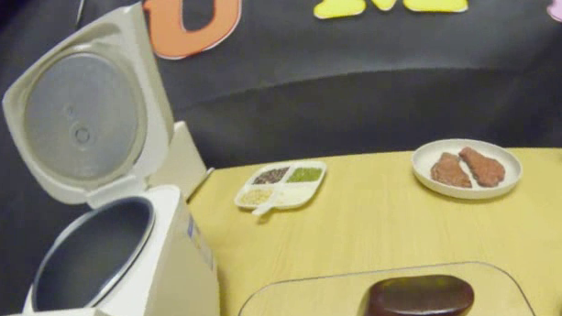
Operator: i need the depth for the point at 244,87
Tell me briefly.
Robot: The distance from the camera to the point at 244,87 is 73.1 cm.
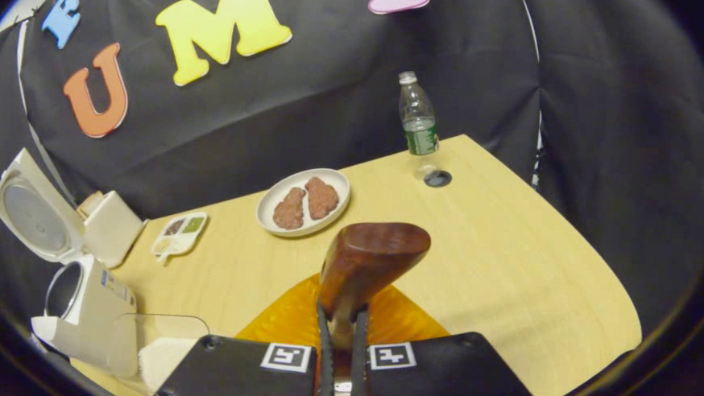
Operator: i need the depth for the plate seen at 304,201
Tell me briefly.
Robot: The distance from the camera to the plate seen at 304,201 is 53.4 cm.
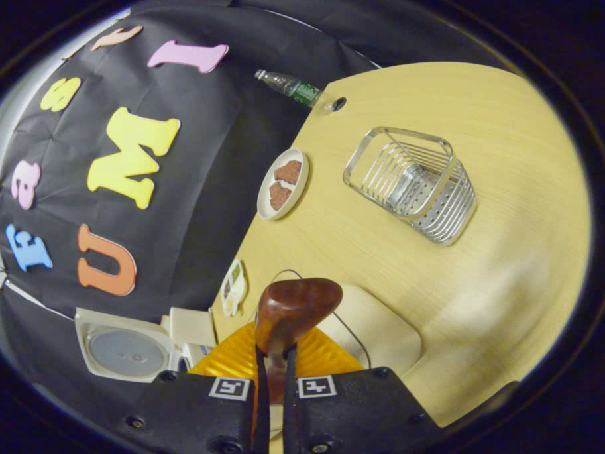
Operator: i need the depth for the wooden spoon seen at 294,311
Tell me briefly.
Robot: The distance from the camera to the wooden spoon seen at 294,311 is 7.1 cm.
